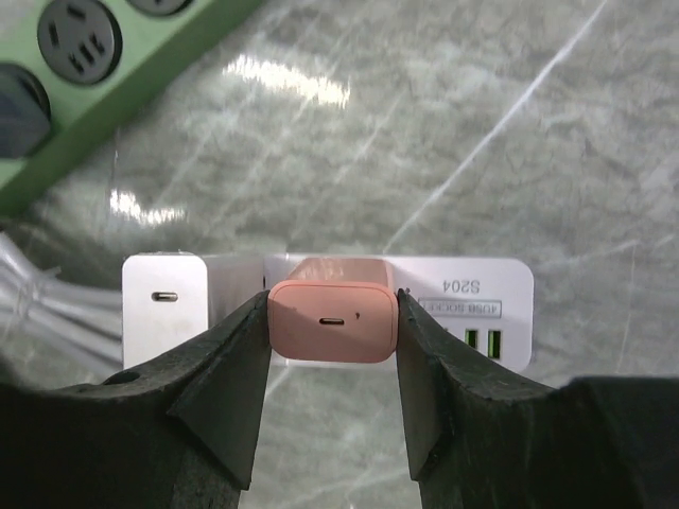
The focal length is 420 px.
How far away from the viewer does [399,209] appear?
20.0 cm

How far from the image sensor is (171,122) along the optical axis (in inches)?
8.06

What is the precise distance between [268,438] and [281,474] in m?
0.02

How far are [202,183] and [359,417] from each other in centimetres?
14.8

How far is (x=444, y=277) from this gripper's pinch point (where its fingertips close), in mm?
68

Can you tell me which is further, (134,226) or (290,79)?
(134,226)

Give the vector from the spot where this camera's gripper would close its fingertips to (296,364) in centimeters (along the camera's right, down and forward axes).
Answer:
(-2.2, 4.2, 7.4)

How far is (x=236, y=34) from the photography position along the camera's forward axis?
7.58 inches

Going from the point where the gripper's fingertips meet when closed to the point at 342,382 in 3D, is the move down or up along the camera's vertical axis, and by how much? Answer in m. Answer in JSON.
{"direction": "down", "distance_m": 0.051}

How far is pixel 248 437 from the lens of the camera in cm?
11.3

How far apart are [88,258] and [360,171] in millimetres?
155

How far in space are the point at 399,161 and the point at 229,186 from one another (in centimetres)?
8.5

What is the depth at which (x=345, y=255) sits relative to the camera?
208mm

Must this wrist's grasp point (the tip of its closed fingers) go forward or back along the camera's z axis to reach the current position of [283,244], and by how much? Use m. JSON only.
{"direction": "forward", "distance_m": 0.061}

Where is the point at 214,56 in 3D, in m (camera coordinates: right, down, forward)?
(-0.063, -0.093, 0.196)

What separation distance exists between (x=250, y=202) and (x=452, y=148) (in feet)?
0.33

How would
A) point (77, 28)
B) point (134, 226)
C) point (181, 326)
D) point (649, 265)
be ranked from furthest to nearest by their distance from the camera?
1. point (134, 226)
2. point (649, 265)
3. point (77, 28)
4. point (181, 326)

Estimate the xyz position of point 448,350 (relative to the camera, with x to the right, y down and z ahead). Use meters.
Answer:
(0.022, 0.022, 0.092)

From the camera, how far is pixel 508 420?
46 mm

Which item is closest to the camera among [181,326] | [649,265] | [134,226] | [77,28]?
[181,326]

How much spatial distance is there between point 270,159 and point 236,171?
1.8 cm

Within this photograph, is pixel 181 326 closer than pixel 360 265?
Yes

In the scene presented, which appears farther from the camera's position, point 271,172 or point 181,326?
point 271,172

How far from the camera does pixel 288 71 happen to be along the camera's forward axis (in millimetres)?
193

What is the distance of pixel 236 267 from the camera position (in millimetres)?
159

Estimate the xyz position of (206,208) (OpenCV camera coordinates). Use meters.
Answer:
(-0.072, -0.022, 0.212)

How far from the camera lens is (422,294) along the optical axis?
0.641ft
